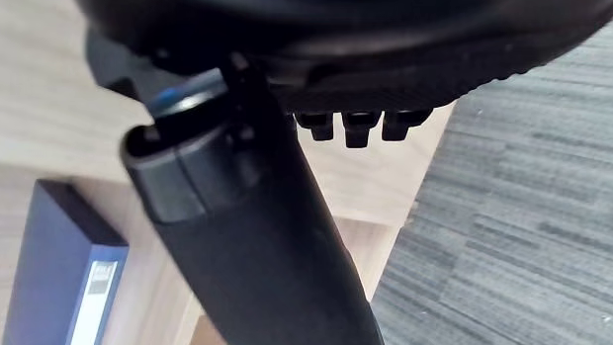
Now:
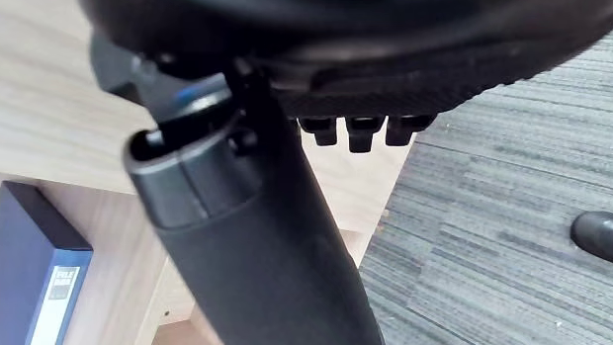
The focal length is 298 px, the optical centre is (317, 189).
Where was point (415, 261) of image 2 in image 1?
[448, 254]
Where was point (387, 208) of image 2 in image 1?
[416, 200]
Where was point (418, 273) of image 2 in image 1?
[451, 266]
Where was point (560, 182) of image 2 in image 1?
[606, 169]
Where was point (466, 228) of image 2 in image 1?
[502, 220]
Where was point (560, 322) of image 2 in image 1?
[608, 318]
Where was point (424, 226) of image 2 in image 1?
[457, 218]
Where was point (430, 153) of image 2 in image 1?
[462, 142]
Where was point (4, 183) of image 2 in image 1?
[38, 181]
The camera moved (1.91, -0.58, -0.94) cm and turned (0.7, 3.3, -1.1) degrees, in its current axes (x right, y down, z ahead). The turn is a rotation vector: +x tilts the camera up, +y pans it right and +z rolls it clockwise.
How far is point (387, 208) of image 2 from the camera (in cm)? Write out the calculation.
Same point in image 1: (416, 200)
Lens distortion: small
Corrected for the turn = (416, 200) rotated by (-0.7, -3.3, 1.1) degrees = (397, 205)
Shift in x = 397 - 387 = 10 px
Pixels from centre = 397 - 317 = 80 px
Depth = (focal length * move right - pixels from centre * move ahead) / shift = (298 * 1.91 - 80 * (-0.94)) / 10 = (569.18 - (-75.2)) / 10 = 644.38 / 10 = 64.4 cm
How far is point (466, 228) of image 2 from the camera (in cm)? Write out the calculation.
Same point in image 1: (502, 220)
Lens distortion: small
Corrected for the turn = (502, 220) rotated by (-0.7, -3.3, 1.1) degrees = (479, 226)
Shift in x = 479 - 466 = 13 px
Pixels from centre = 479 - 317 = 162 px
Depth = (focal length * move right - pixels from centre * move ahead) / shift = (298 * 1.91 - 162 * (-0.94)) / 13 = (569.18 - (-152.28)) / 13 = 721.46 / 13 = 55.5 cm
